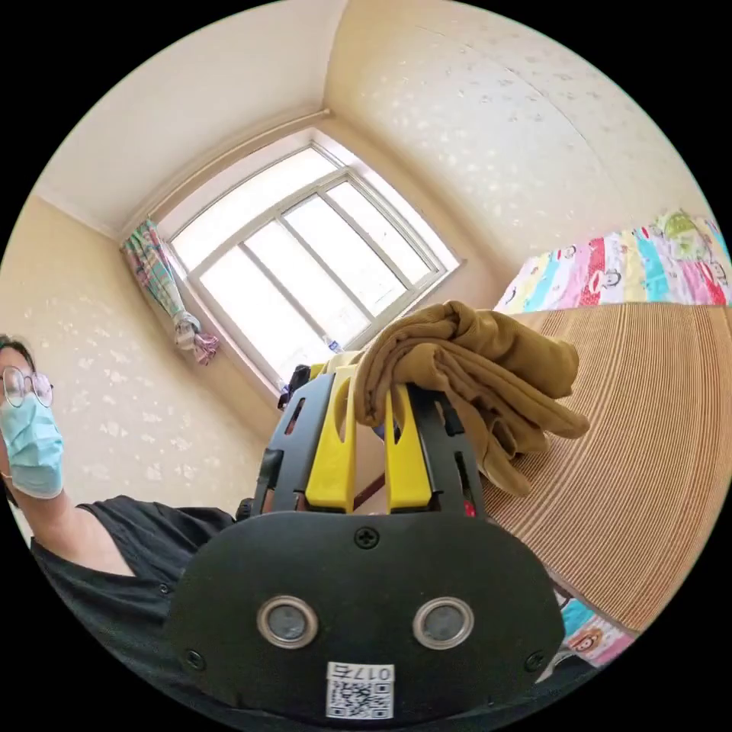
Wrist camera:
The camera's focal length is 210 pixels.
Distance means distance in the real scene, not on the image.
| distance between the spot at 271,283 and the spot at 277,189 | 103 centimeters |
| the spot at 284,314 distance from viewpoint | 160 centimeters |
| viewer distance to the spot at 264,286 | 156 centimeters |
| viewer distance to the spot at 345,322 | 170 centimeters |
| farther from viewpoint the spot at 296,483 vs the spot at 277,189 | The spot at 277,189 |
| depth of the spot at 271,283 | 156 centimeters |
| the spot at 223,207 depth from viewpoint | 139 centimeters |
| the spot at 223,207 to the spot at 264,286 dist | 105 centimeters |
